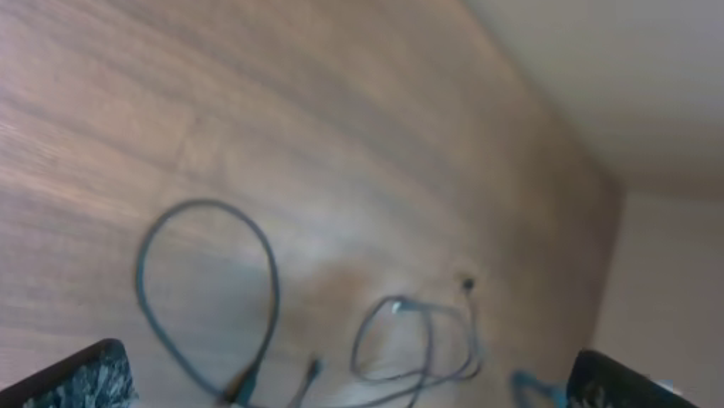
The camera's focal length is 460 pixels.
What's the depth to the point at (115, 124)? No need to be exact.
0.33m.
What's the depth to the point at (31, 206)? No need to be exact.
0.30m.
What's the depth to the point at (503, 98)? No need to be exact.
0.65m.
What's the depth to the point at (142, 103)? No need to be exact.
0.34m.
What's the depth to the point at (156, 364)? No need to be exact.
0.36m.
